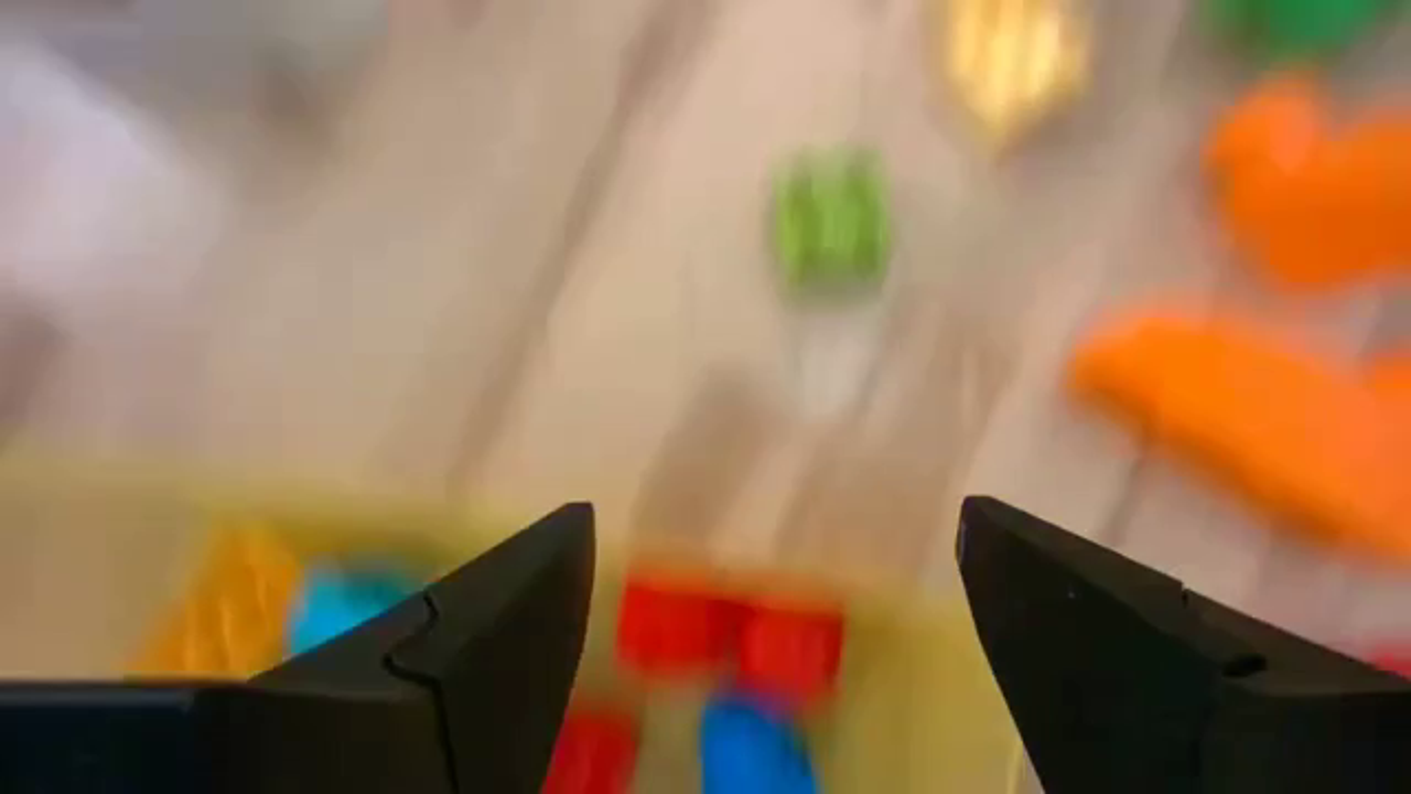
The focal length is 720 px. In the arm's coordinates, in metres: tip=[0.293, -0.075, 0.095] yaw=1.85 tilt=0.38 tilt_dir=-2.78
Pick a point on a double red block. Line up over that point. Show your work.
Double red block: pixel (693, 629)
Where the gripper would land: (759, 478)
Gap right in the image ≈ -0.018 m
Gap up in the image ≈ -0.037 m
Image right, in the arm's axes = (cos(yaw), sin(yaw)) = (cos(1.85), sin(1.85)) = (-0.276, 0.961)
Image up, in the arm's axes = (-sin(yaw), cos(yaw)) = (-0.961, -0.276)
Move = gap right * image right + gap up * image up = -0.018 * (-0.276, 0.961) + (-0.037) * (-0.961, -0.276) = (0.041, -0.007) m
Goal = tip + move = (0.293, -0.075) + (0.041, -0.007) = (0.334, -0.082) m
Length of the move = sqrt(0.041^2 + (-0.007)^2) = 0.042 m
Lined up before the move (within 0.02 m)? 0.042 >= 0.02, so no
